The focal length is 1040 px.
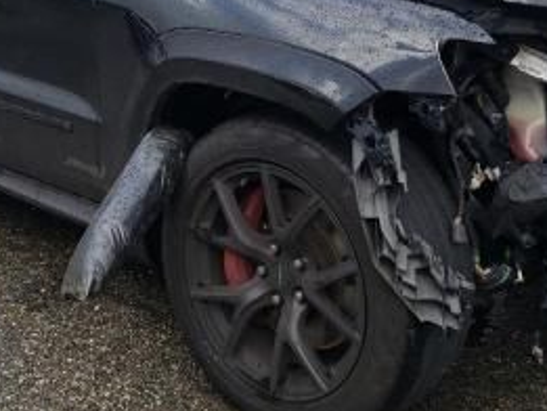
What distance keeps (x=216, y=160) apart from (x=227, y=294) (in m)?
0.38

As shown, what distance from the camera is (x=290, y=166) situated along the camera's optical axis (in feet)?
8.46

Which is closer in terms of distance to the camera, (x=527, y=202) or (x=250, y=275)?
(x=527, y=202)

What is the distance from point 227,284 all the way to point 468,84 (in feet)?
2.90

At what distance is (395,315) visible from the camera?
8.19 feet

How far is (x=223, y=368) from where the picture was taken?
291cm

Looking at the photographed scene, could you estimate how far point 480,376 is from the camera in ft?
10.5

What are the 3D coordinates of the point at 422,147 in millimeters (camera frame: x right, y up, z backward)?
(364, 143, -2563)

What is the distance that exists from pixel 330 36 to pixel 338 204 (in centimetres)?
40

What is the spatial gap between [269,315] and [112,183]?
66 cm

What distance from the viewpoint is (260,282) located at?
2786mm

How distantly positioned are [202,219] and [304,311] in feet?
1.24

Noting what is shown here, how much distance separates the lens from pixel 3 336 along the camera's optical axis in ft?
11.1

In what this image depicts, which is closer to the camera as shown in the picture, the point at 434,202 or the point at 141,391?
the point at 434,202

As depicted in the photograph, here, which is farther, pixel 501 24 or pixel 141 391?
pixel 141 391

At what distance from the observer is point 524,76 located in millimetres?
2546

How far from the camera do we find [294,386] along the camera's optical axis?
2.79 metres

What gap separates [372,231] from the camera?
7.85ft

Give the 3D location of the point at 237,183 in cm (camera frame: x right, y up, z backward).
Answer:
(-9, 6, -275)

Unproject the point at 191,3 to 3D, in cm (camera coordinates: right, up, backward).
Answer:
(-22, 54, -273)

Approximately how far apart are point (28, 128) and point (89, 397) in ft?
2.94
